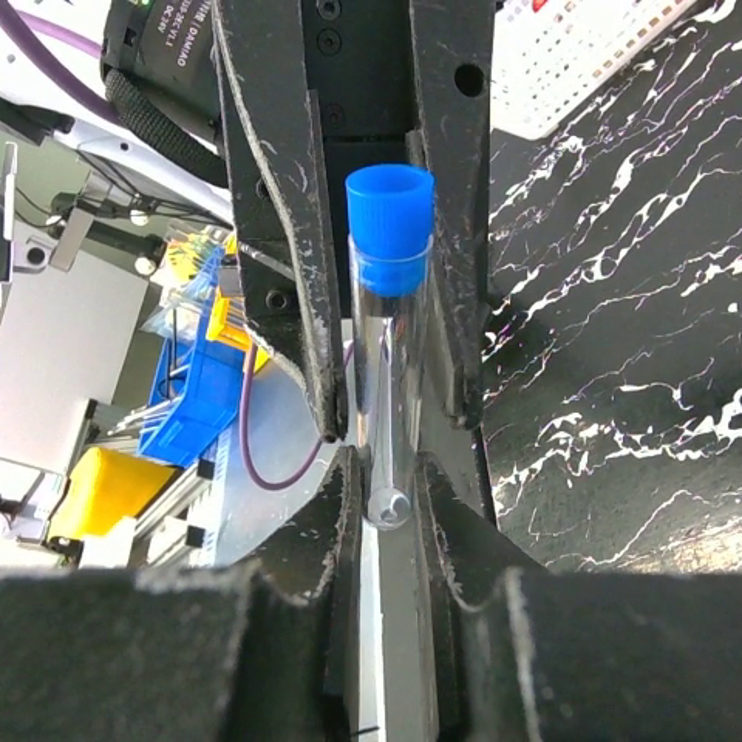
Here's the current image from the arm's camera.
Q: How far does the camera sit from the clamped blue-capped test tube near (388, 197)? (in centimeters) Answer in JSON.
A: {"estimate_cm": 9.4}
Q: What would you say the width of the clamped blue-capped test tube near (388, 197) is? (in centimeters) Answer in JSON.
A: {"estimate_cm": 1.3}
